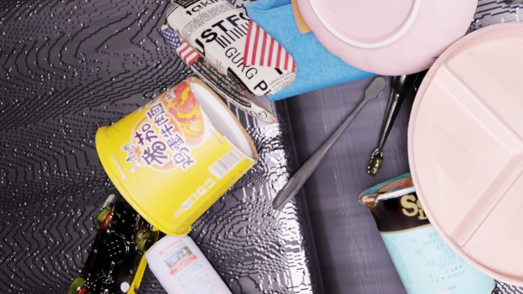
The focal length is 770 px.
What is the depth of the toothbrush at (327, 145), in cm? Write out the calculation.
Edges: (384, 77), (273, 209)
Real size parallel to the image plane ≈ 17.5 cm
Apparent size = sqrt((384 - 273)^2 + (209 - 77)^2) = 172 px
Depth = focal length * real size / apparent size = 770 * 17.5 / 172 = 78.3 cm
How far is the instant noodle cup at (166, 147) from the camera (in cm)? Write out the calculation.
Edges: (124, 199), (225, 103)
Real size parallel to the image plane ≈ 14.0 cm
Apparent size = sqrt((225 - 124)^2 + (199 - 103)^2) = 139 px
Depth = focal length * real size / apparent size = 770 * 14.0 / 139 = 77.6 cm
